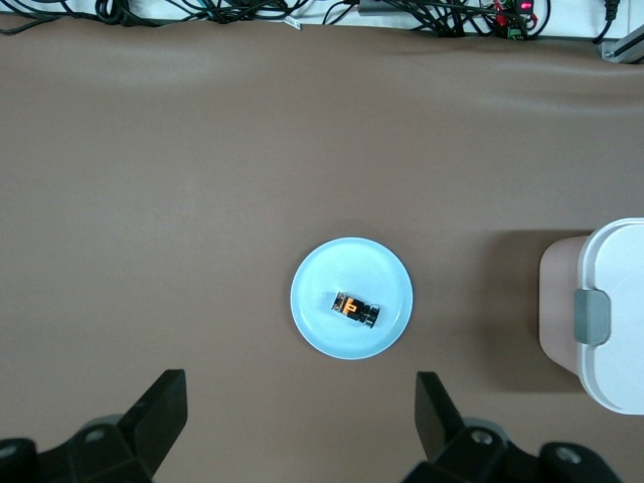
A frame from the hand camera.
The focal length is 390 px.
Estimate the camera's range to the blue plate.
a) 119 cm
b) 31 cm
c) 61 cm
c) 61 cm
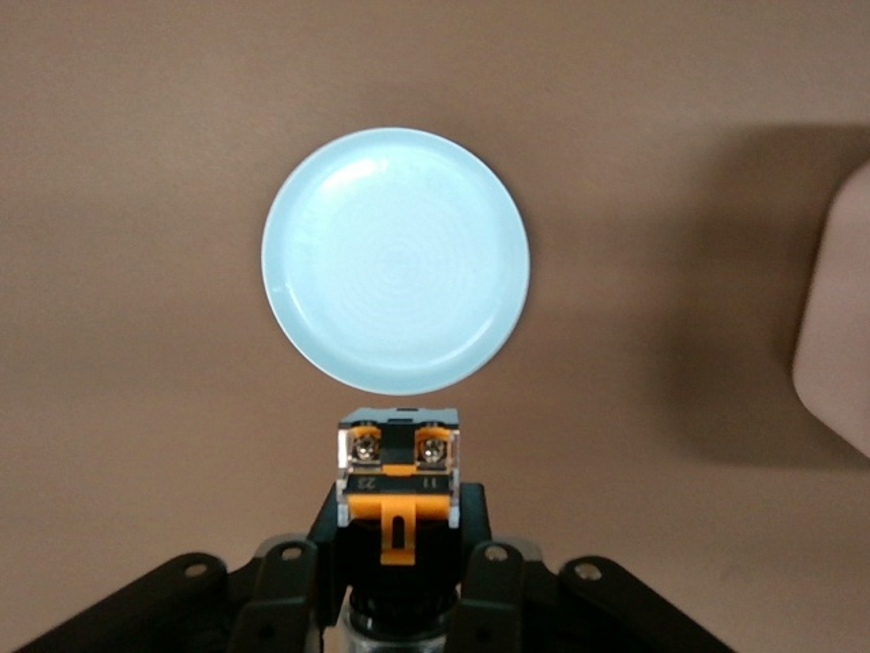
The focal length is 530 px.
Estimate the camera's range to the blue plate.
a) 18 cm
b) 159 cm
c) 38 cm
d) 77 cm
c) 38 cm
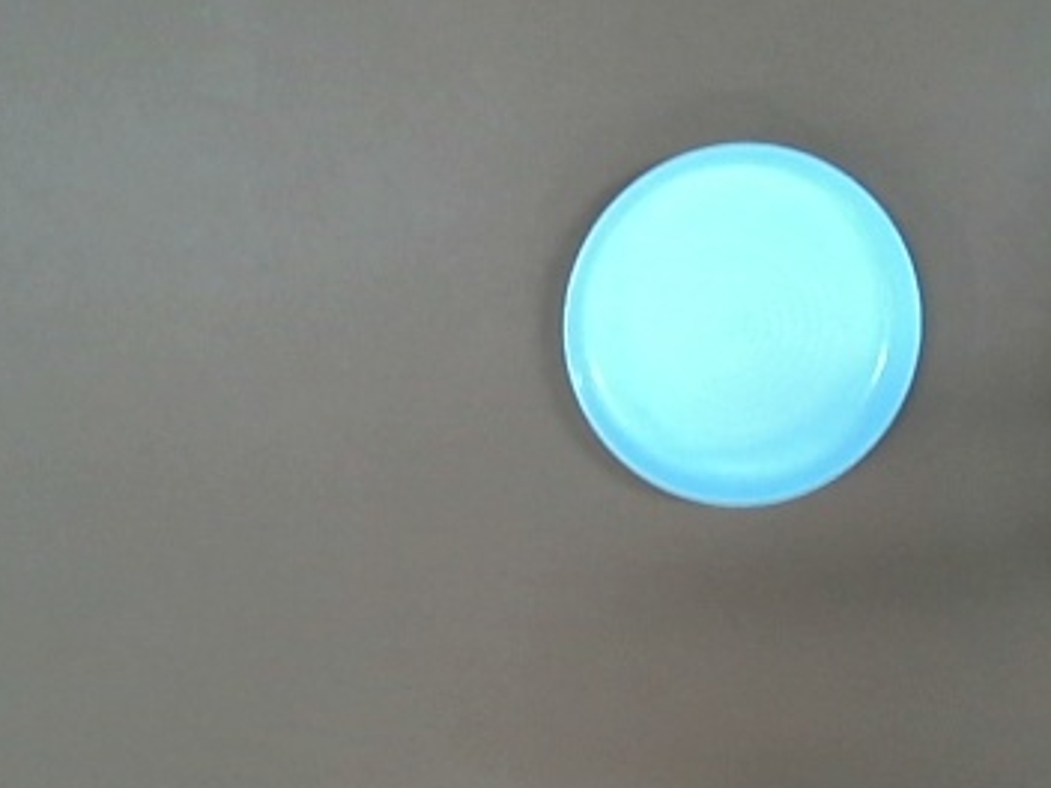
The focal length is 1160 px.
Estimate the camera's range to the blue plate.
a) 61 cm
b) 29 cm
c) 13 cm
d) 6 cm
a) 61 cm
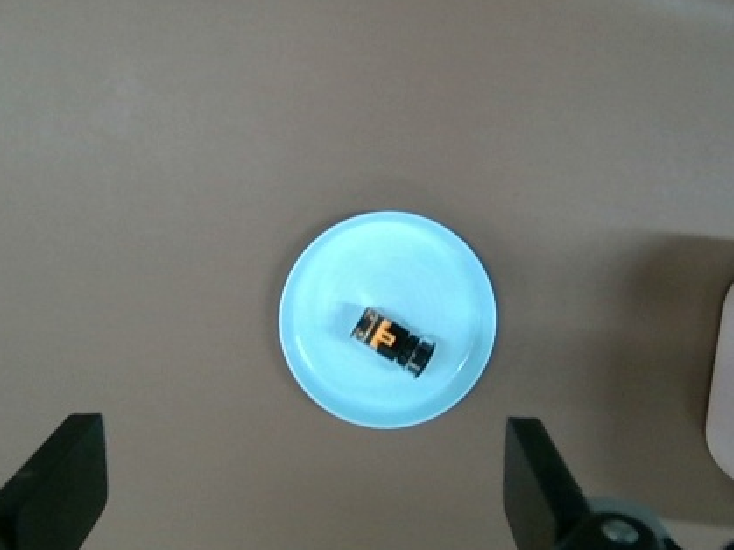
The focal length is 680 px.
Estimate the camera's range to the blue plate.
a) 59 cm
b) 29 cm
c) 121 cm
a) 59 cm
